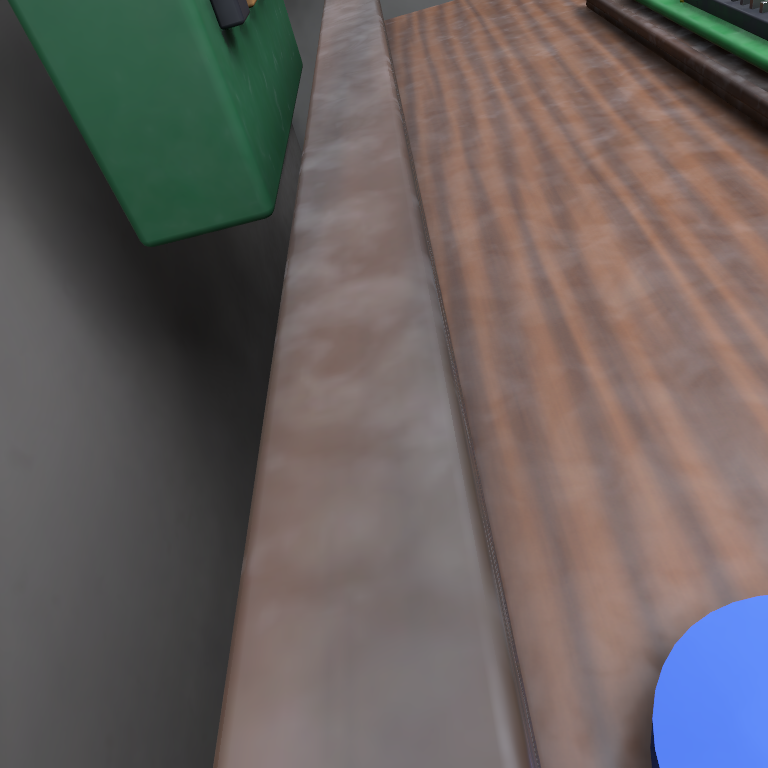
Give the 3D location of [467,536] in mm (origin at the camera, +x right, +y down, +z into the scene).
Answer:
(19, 34, 143)

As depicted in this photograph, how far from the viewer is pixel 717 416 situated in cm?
43.9

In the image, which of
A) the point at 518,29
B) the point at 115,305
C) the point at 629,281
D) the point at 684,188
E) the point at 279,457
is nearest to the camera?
the point at 279,457

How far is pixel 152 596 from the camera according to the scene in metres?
0.94

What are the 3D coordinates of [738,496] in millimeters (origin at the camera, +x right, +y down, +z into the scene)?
(217, 69, 390)

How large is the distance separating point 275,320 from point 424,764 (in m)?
1.86

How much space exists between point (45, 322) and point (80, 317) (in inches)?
3.26

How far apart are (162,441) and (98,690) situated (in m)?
0.40

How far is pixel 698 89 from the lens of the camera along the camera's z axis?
33.27 inches

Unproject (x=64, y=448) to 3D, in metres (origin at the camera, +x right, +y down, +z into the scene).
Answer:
(-0.408, 0.082, 0.812)

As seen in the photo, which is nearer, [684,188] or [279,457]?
[279,457]

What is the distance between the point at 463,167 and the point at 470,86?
1.057 ft

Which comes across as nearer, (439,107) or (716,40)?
(716,40)

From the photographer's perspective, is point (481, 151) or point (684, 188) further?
point (481, 151)

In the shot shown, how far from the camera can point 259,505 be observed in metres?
0.17

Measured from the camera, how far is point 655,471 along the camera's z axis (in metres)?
0.42

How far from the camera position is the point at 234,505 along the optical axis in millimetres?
1313

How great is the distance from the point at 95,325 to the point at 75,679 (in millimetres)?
482

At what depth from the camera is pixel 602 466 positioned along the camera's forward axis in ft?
1.41

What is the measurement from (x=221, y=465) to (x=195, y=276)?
0.41 metres

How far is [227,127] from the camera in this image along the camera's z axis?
28.14 inches

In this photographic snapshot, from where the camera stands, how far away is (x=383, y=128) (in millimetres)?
353

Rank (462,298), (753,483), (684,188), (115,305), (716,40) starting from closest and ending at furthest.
(753,483)
(462,298)
(684,188)
(716,40)
(115,305)
